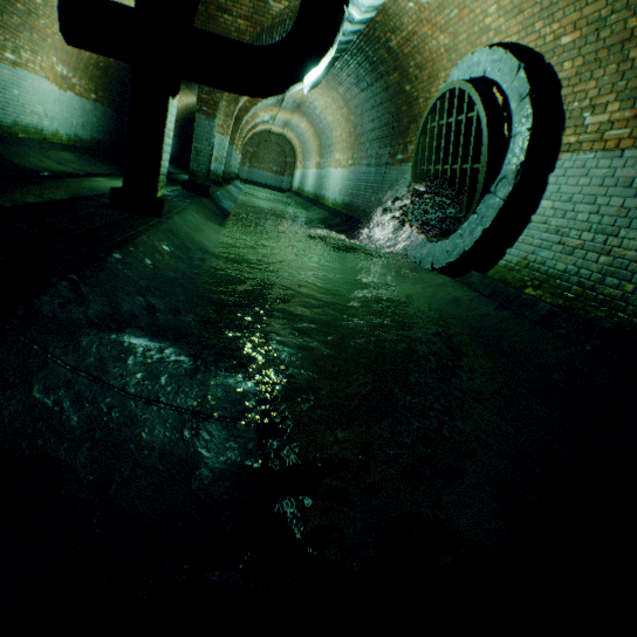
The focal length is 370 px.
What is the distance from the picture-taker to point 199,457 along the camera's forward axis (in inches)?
62.1

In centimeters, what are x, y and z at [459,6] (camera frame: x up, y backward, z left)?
(478, -552, -215)

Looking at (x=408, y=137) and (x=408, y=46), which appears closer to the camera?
(x=408, y=46)

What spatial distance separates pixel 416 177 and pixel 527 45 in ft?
9.03

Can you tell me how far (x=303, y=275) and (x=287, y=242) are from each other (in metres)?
2.85

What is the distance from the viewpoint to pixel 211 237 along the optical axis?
5591mm

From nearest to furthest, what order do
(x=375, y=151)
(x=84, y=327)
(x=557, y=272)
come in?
(x=84, y=327) < (x=557, y=272) < (x=375, y=151)

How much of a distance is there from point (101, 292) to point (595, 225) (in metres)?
4.54

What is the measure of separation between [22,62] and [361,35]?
8.44 meters

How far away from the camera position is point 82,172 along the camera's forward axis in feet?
34.2

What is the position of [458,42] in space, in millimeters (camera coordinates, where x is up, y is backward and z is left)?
(4582, -6029, -2317)

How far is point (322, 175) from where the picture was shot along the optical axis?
18.7 meters

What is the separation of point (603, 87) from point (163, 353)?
5.03 meters

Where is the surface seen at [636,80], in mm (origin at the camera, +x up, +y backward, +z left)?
(2302, -3579, -3059)

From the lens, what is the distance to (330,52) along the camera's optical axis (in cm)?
478

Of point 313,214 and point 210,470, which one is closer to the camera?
point 210,470

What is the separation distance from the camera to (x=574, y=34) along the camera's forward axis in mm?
4142

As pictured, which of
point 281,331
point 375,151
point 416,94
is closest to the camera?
point 281,331

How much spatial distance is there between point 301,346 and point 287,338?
0.50 ft

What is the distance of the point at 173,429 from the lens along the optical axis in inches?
65.4

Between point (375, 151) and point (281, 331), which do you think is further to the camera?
point (375, 151)

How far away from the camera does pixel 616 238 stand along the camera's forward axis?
3648mm

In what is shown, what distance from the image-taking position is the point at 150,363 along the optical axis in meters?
2.02
